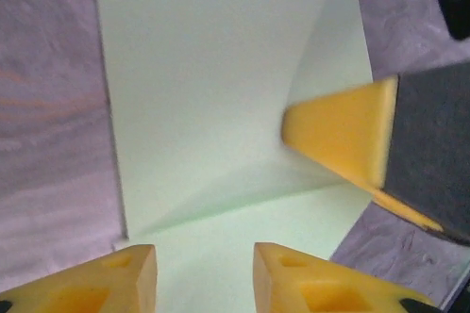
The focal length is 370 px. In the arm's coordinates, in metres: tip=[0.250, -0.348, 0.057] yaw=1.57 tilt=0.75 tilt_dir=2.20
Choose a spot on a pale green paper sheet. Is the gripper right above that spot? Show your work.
Pale green paper sheet: at (229, 25)
Going straight down, the gripper lands at: (130, 224)
Offset right in the image ≈ 0.042 m
Offset up in the image ≈ 0.073 m
Image right, in the arm's axes = (cos(yaw), sin(yaw)) = (cos(1.57), sin(1.57)) = (0.001, 1.000)
Image up, in the arm's axes = (-sin(yaw), cos(yaw)) = (-1.000, 0.001)
Move = offset right · image right + offset up · image up = 0.042 · (0.001, 1.000) + 0.073 · (-1.000, 0.001) = (-0.073, 0.042) m
Target = tip + move = (0.250, -0.348) + (-0.073, 0.042) = (0.177, -0.306) m
Length of the move = √((-0.073)² + 0.042²) = 0.084 m
Lined up (within 0.02 m)? 0.084 ≥ 0.02, so no
